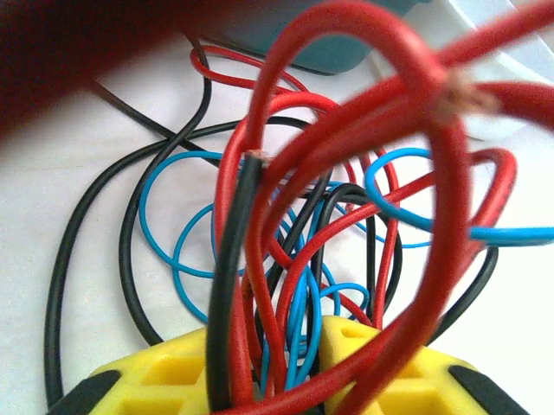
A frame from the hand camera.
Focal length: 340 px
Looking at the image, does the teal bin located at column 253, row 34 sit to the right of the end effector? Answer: No
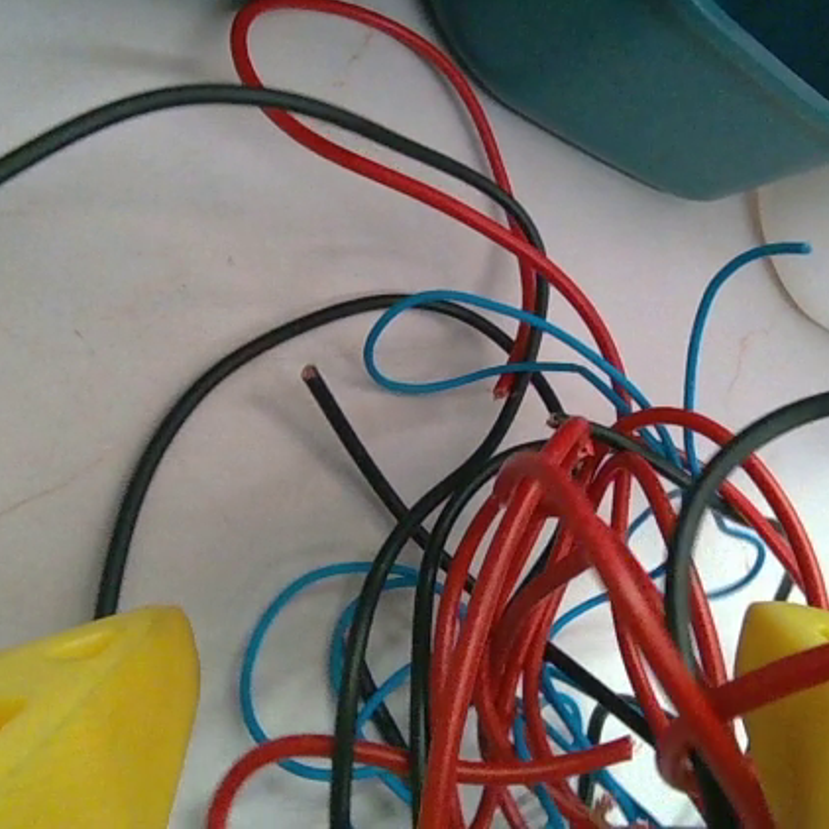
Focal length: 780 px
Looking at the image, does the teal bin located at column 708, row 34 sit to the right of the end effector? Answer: Yes
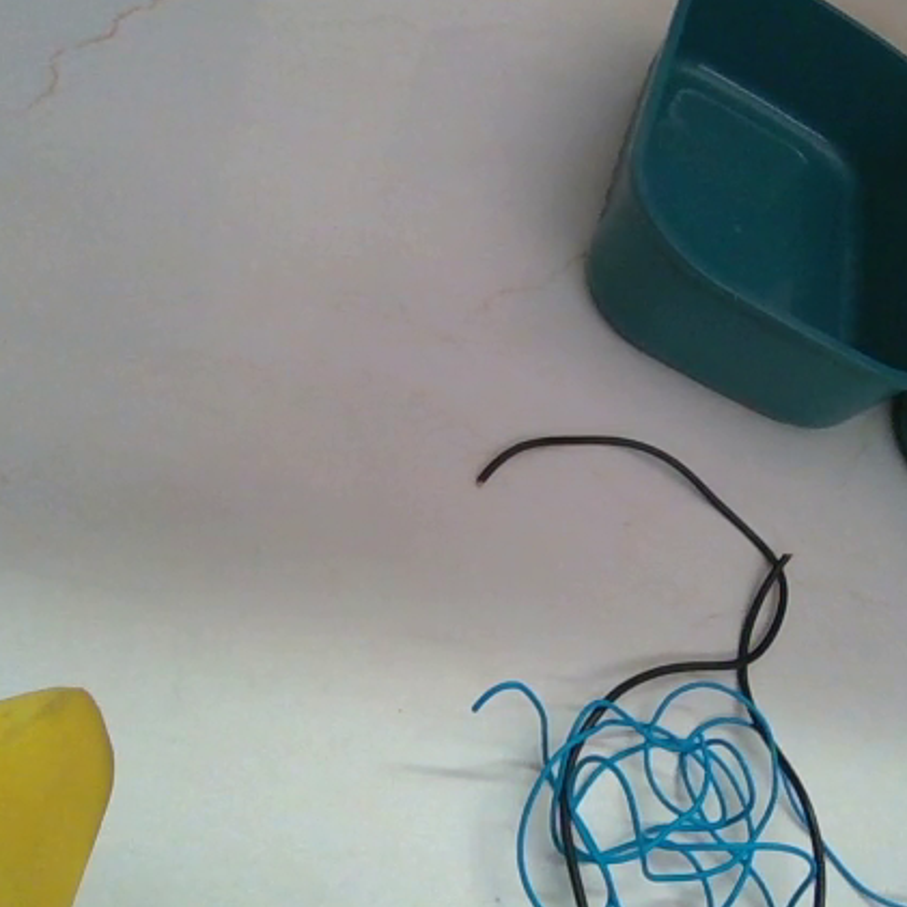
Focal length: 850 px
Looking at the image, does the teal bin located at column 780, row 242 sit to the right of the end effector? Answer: Yes
